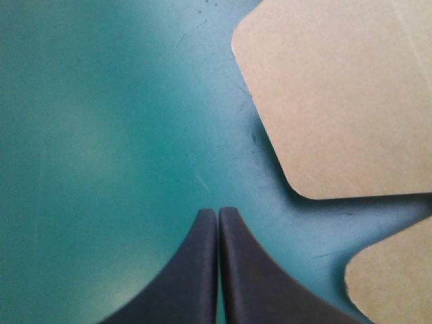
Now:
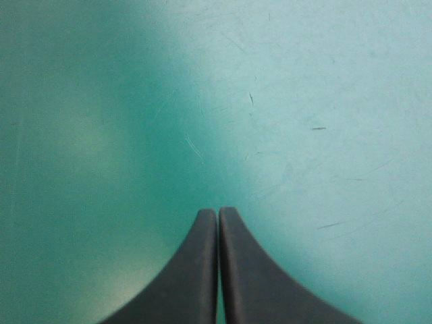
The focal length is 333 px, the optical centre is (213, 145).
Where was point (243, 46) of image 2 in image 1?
[246, 89]
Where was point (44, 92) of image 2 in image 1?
[63, 125]
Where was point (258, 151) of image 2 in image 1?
[260, 186]
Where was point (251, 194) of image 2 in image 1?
[254, 225]
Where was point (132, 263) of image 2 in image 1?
hidden
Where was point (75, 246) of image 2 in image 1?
[93, 271]
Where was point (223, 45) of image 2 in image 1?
[228, 88]
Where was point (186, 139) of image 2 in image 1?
[195, 173]
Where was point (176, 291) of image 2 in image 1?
on the gripper
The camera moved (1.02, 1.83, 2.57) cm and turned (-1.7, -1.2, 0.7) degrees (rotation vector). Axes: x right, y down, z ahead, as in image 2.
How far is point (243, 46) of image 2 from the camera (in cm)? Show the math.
Match in image 1: (246, 89)
Lens distortion: small
With the camera's turn undone = (246, 89) rotated by (1.7, 1.2, -0.7) degrees = (253, 78)
Disparity in y = 78 − 46 = 32 px
Pixels from centre = 78 − 145 = -67 px
Depth = (focal length × move down − pixels from centre × move ahead) ÷ disparity = (333 × 1.83 − (-67) × 2.57) ÷ 32 = (609.39 − (-172.19)) ÷ 32 = 781.58 ÷ 32 = 24.4 cm
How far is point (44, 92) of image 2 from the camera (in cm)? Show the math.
Match in image 1: (63, 125)
Lens distortion: small
With the camera's turn undone = (63, 125) rotated by (1.7, 1.2, -0.7) degrees = (71, 117)
Disparity in x = 71 − 44 = 27 px
Pixels from centre = 71 − 213 = -142 px
Depth = (focal length × move right − pixels from centre × move ahead) ÷ disparity = (333 × 1.02 − (-142) × 2.57) ÷ 27 = (339.66 − (-364.94)) ÷ 27 = 704.6 ÷ 27 = 26.1 cm
